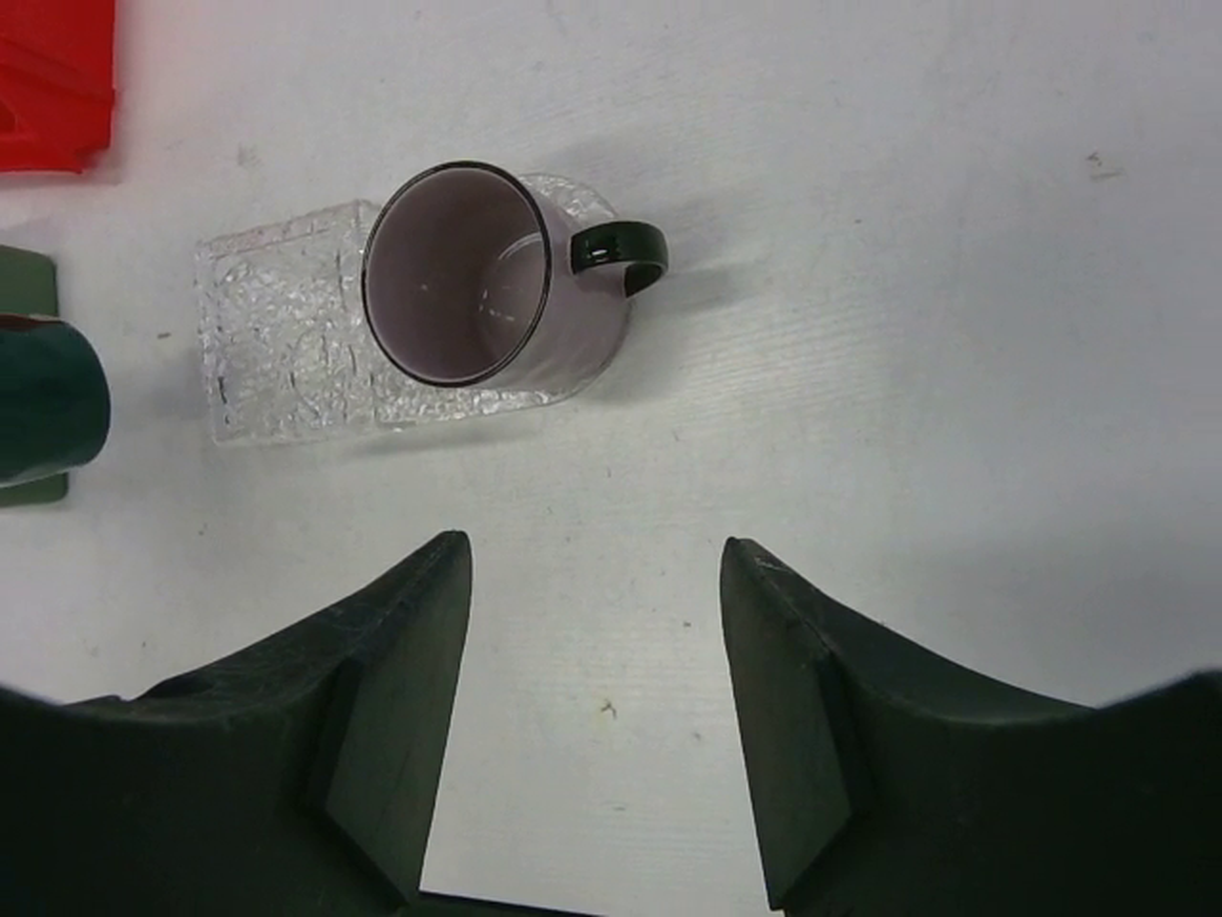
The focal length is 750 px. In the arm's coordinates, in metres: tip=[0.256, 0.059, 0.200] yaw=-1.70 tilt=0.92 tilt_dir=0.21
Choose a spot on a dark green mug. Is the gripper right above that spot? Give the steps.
Dark green mug: at (52, 381)
Where the gripper would land: (780, 492)
Offset right in the picture ≈ -0.310 m
Offset up in the picture ≈ 0.048 m
Picture right, in the arm's axes = (cos(yaw), sin(yaw)) = (cos(-1.70), sin(-1.70)) = (-0.129, -0.992)
Picture up, in the arm's axes = (-sin(yaw), cos(yaw)) = (0.992, -0.129)
Move = offset right × picture right + offset up × picture up = -0.310 × (-0.129, -0.992) + 0.048 × (0.992, -0.129) = (0.088, 0.301) m
Goal = tip + move = (0.256, 0.059) + (0.088, 0.301) = (0.344, 0.360) m
Distance to move = √(0.088² + 0.301²) = 0.314 m
Lined up (within 0.02 m)? 0.314 ≥ 0.02, so no
